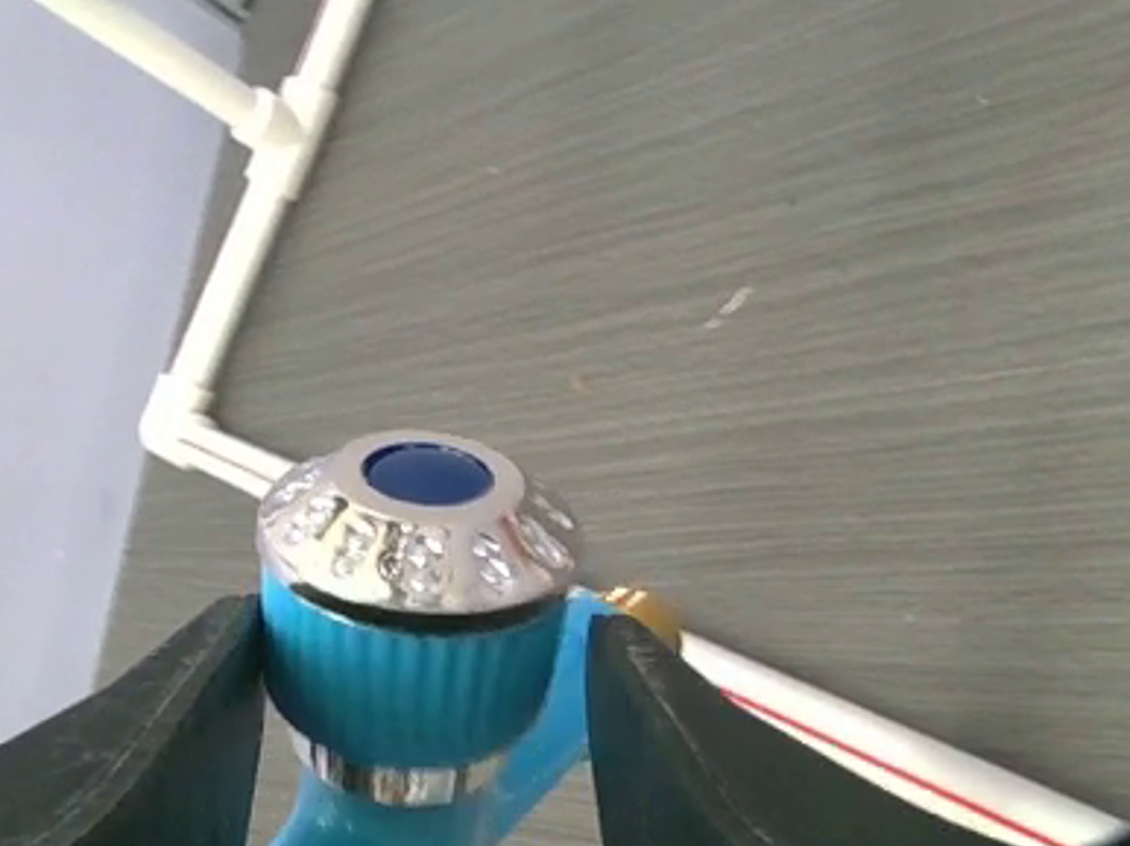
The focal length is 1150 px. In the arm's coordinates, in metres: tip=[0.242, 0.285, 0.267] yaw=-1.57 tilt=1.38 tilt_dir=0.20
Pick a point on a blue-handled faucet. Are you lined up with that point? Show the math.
Blue-handled faucet: at (428, 613)
Where the gripper would land if lowered straight down: (421, 646)
Offset right in the picture ≈ 0.019 m
Offset up in the picture ≈ -0.004 m
Picture right, in the arm's axes = (cos(yaw), sin(yaw)) = (cos(-1.57), sin(-1.57)) = (0.001, -1.000)
Picture up, in the arm's axes = (-sin(yaw), cos(yaw)) = (1.000, 0.001)
Move = offset right · picture right + offset up · picture up = 0.019 · (0.001, -1.000) + (-0.004) · (1.000, 0.001) = (-0.004, -0.019) m
Target = tip + move = (0.242, 0.285) + (-0.004, -0.019) = (0.238, 0.266) m
Distance to move = √((-0.004)² + (-0.019)²) = 0.019 m
Lined up (within 0.02 m)? 0.019 < 0.02, so yes
